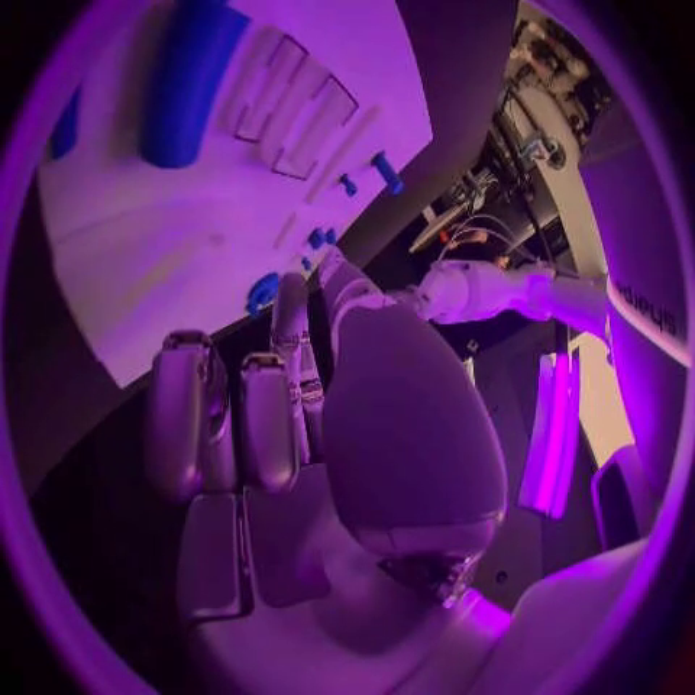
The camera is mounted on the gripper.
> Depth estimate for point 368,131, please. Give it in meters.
0.143 m
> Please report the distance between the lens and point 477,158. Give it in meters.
0.405 m
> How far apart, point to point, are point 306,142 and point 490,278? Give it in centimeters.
45.0 cm
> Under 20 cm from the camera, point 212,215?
yep
